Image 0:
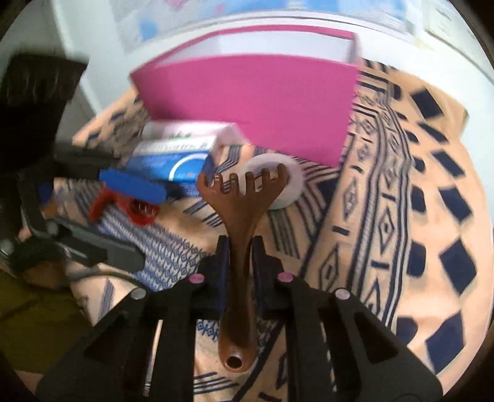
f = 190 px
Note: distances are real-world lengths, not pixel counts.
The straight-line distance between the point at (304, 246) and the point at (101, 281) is 18.9 cm.
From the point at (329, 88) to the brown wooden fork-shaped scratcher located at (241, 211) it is 11.0 cm.
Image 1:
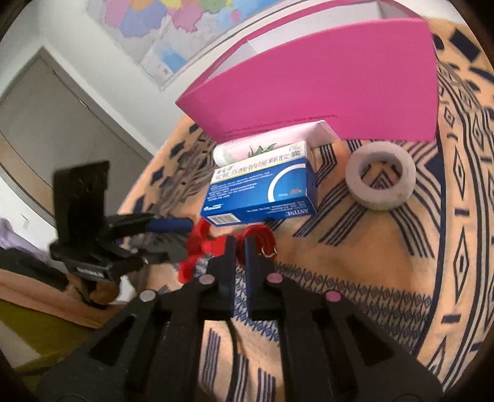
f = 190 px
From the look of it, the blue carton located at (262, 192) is 14.9 cm from the camera.
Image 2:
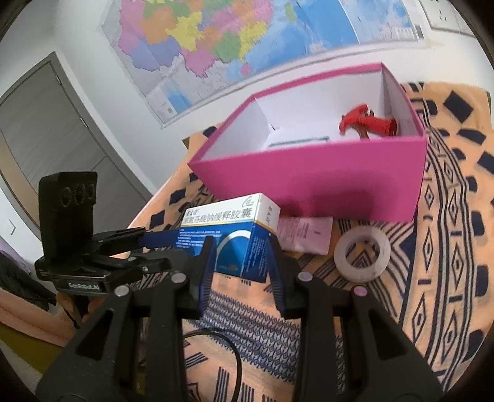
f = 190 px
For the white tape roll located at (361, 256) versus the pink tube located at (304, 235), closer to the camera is the white tape roll.
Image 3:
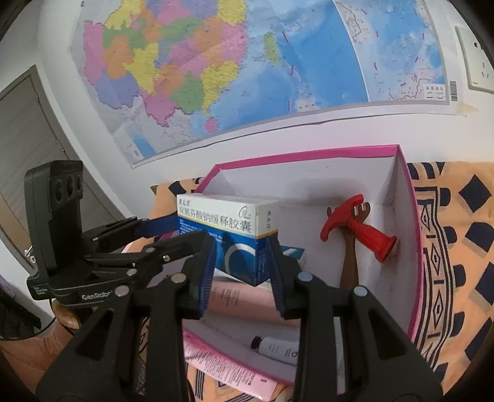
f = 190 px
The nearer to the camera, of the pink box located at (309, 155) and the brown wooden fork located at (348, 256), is the brown wooden fork.
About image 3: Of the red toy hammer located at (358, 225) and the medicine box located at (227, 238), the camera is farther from the red toy hammer.
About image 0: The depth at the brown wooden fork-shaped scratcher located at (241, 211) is 12.7 cm.
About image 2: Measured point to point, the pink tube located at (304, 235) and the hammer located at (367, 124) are 22.0 cm apart.
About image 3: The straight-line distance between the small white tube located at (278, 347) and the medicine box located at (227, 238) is 14.1 cm.
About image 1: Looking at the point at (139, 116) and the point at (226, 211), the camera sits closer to the point at (226, 211).
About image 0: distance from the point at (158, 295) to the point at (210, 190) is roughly 8.3 cm
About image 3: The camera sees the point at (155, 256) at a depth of 12.1 cm.
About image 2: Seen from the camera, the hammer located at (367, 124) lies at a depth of 24.7 cm.
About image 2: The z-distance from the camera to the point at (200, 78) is 47.8 cm.
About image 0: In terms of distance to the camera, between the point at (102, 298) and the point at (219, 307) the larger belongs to the point at (102, 298).
